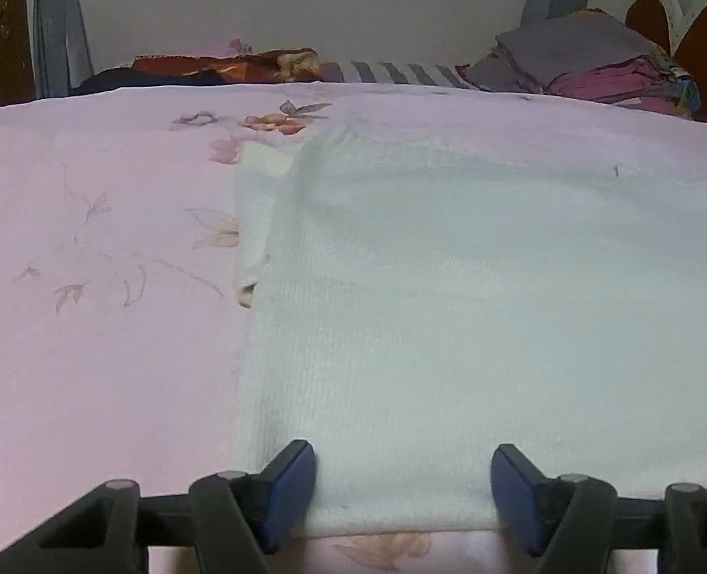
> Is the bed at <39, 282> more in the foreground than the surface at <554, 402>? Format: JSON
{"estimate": false}
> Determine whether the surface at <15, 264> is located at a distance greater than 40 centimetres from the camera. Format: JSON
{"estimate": false}
